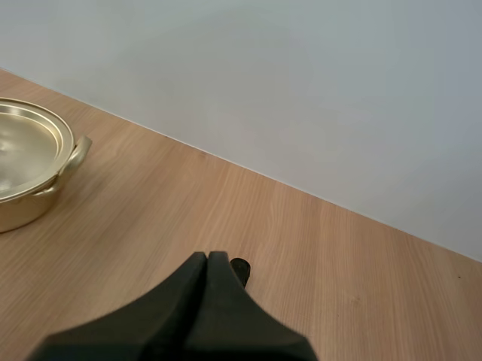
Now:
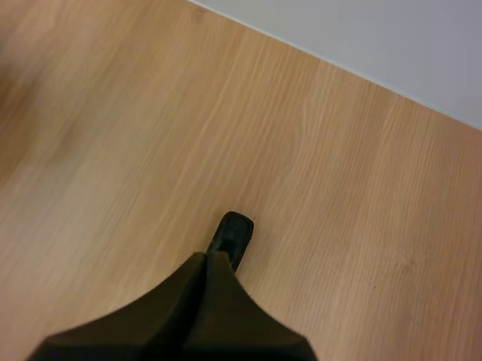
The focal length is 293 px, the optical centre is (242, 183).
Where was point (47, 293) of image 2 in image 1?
[78, 319]
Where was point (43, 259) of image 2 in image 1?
[76, 289]
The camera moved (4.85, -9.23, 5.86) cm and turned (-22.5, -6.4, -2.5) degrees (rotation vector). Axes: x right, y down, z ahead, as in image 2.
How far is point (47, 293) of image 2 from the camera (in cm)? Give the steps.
In image 1: (78, 319)
Lens distortion: small
Without the rotation = (78, 319) rotated by (22.5, 6.4, 2.5) degrees = (128, 186)
Disparity in y = 186 − 293 = -107 px
Pixels from centre = 186 − 183 = 3 px
Depth = (focal length × move down − pixels from centre × move ahead) ÷ disparity = (293 × (-9.23) − 3 × 5.86) ÷ (-107) = (-2704.39 − 17.58) ÷ (-107) = -2721.97 ÷ (-107) = 25.4 cm
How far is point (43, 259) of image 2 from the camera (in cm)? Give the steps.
In image 1: (76, 289)
Lens distortion: small
Without the rotation = (76, 289) rotated by (22.5, 6.4, 2.5) degrees = (123, 162)
Disparity in y = 162 − 259 = -97 px
Pixels from centre = 162 − 183 = -21 px
Depth = (focal length × move down − pixels from centre × move ahead) ÷ disparity = (293 × (-9.23) − (-21) × 5.86) ÷ (-97) = (-2704.39 − (-123.06)) ÷ (-97) = -2581.33 ÷ (-97) = 26.6 cm
